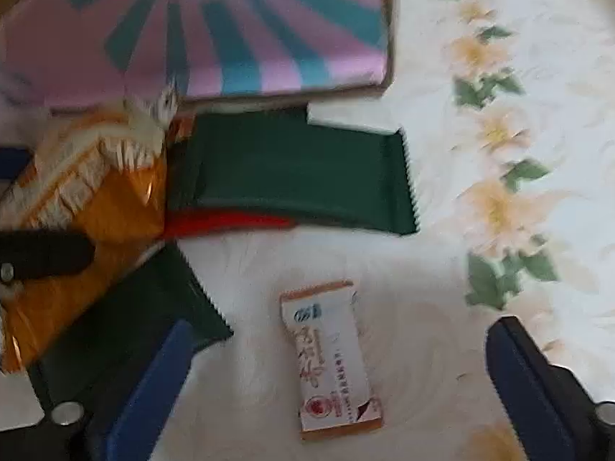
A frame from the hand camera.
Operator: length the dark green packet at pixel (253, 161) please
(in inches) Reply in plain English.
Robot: Measured along its longest side, the dark green packet at pixel (253, 161) is about 3.7 inches.
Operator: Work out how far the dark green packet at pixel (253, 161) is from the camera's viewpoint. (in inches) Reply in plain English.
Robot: Seen from the camera, the dark green packet at pixel (253, 161) lies at a depth of 6.7 inches.
